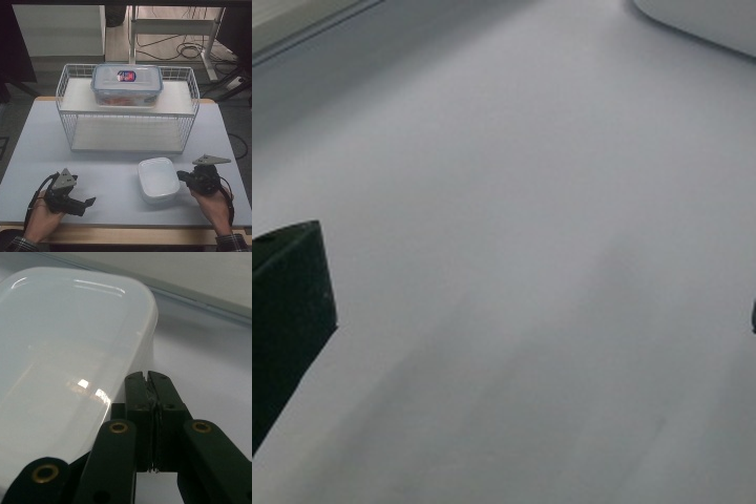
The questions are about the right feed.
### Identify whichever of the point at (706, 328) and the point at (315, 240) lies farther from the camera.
The point at (706, 328) is more distant.

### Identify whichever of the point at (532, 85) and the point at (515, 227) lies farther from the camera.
The point at (532, 85) is more distant.

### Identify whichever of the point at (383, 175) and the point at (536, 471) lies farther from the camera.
The point at (383, 175) is more distant.

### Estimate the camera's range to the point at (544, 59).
It's 20.2 cm away.

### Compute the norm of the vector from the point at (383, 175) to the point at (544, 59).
Roughly 9.2 cm.

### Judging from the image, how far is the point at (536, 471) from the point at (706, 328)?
approx 6.7 cm

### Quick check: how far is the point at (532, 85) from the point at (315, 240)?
The distance is about 13.4 cm.

